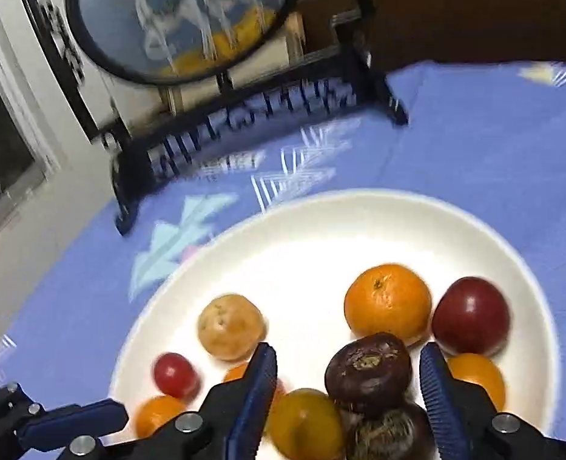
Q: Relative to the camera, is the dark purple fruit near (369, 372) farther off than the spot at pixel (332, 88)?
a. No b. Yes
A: a.
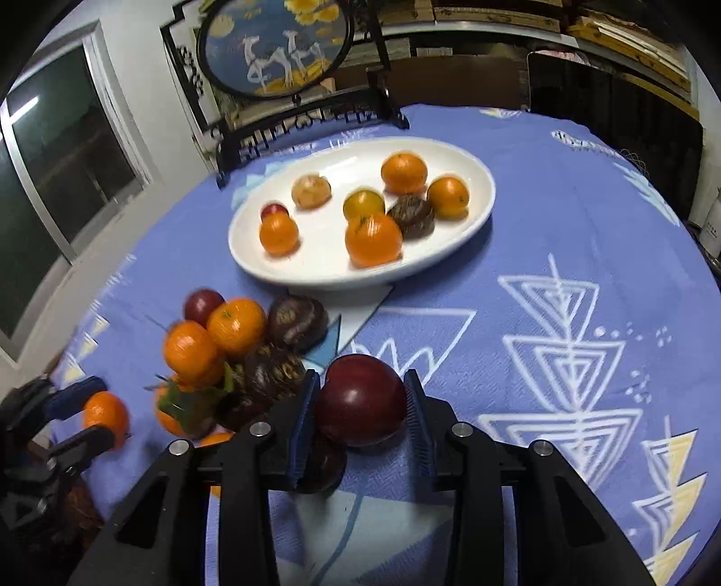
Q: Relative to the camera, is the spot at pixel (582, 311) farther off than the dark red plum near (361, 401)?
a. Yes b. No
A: a.
